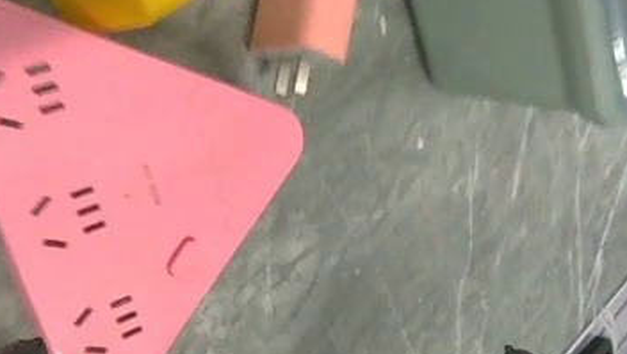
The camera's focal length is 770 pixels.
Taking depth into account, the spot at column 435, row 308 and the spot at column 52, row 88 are 0.27 meters apart.
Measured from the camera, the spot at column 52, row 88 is 0.25 meters away.
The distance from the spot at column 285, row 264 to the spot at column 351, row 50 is 0.11 meters.
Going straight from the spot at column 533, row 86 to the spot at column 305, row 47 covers 0.12 meters.
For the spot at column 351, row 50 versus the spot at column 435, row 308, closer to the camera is the spot at column 351, row 50.
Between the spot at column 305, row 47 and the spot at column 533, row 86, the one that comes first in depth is the spot at column 305, row 47.
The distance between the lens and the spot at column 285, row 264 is 0.36 meters.
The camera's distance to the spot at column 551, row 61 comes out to 0.35 meters.
